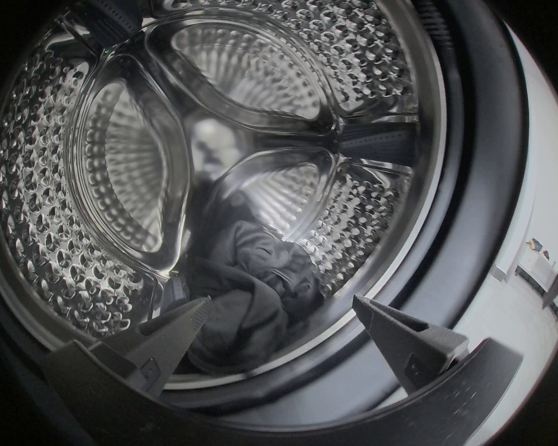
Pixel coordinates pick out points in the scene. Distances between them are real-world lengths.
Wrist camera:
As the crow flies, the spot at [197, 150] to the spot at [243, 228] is 13.8 centimeters.
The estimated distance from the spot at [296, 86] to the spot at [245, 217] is 27.1 centimeters.
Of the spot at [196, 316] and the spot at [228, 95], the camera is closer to the spot at [196, 316].
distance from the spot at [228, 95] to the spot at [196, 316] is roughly 25.1 centimeters
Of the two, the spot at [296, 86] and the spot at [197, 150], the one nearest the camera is the spot at [197, 150].
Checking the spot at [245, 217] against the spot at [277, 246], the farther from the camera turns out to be the spot at [245, 217].
